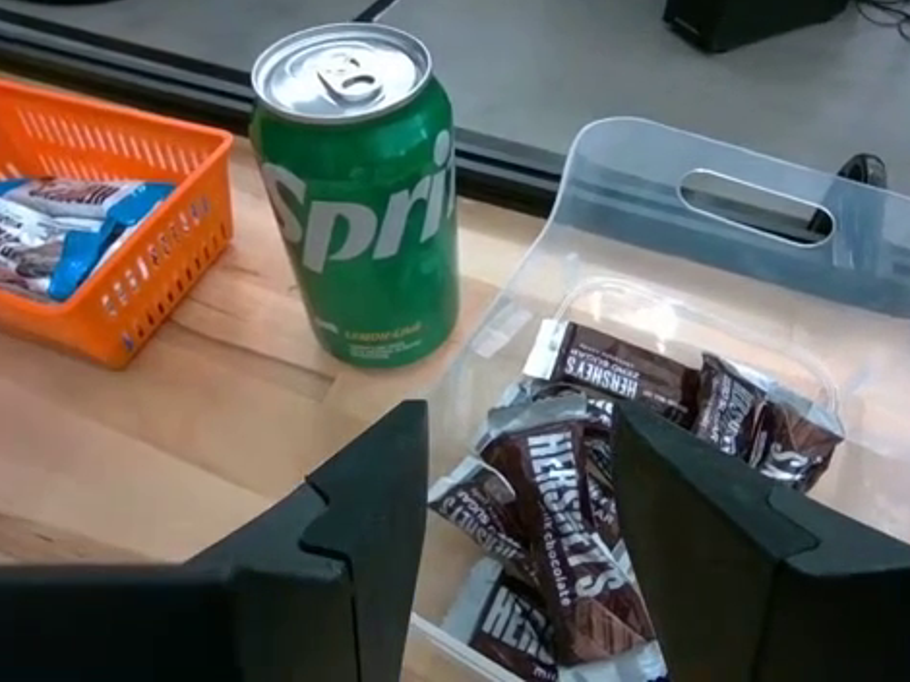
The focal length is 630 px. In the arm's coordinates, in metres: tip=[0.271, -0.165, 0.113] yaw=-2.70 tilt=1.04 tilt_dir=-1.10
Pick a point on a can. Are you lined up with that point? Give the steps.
Can: at (351, 126)
Spot straight below the gripper: (529, 615)
Offset right in the image ≈ -0.046 m
Offset up in the image ≈ 0.102 m
Image right, in the arm's axes = (cos(yaw), sin(yaw)) = (cos(-2.70), sin(-2.70)) = (-0.904, -0.427)
Image up, in the arm's axes = (-sin(yaw), cos(yaw)) = (0.427, -0.904)
Move = offset right · image right + offset up · image up = -0.046 · (-0.904, -0.427) + 0.102 · (0.427, -0.904) = (0.085, -0.073) m
New position = tip + move = (0.271, -0.165) + (0.085, -0.073) = (0.356, -0.238) m
Distance to move = √(0.085² + (-0.073)²) = 0.112 m
Lined up (within 0.02 m)? 0.112 ≥ 0.02, so no
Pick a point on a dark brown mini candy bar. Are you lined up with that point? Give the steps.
Dark brown mini candy bar: at (579, 355)
Spot straight below the gripper: (529, 615)
Offset right in the image ≈ 0.025 m
Offset up in the image ≈ 0.095 m
Image right, in the arm's axes = (cos(yaw), sin(yaw)) = (cos(-2.70), sin(-2.70)) = (-0.904, -0.427)
Image up, in the arm's axes = (-sin(yaw), cos(yaw)) = (0.427, -0.904)
Move = offset right · image right + offset up · image up = 0.025 · (-0.904, -0.427) + 0.095 · (0.427, -0.904) = (0.018, -0.097) m
New position = tip + move = (0.271, -0.165) + (0.018, -0.097) = (0.289, -0.262) m
Distance to move = √(0.018² + (-0.097)²) = 0.099 m
Lined up (within 0.02 m)? 0.099 ≥ 0.02, so no
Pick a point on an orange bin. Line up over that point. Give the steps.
Orange bin: at (10, 130)
Spot straight below the gripper: (529, 615)
Offset right in the image ≈ -0.252 m
Offset up in the image ≈ 0.225 m
Image right, in the arm's axes = (cos(yaw), sin(yaw)) = (cos(-2.70), sin(-2.70)) = (-0.904, -0.427)
Image up, in the arm's axes = (-sin(yaw), cos(yaw)) = (0.427, -0.904)
Move = offset right · image right + offset up · image up = -0.252 · (-0.904, -0.427) + 0.225 · (0.427, -0.904) = (0.324, -0.096) m
New position = tip + move = (0.271, -0.165) + (0.324, -0.096) = (0.595, -0.261) m
Distance to move = √(0.324² + (-0.096)²) = 0.338 m
Already lined up (within 0.02 m)? 0.338 ≥ 0.02, so no
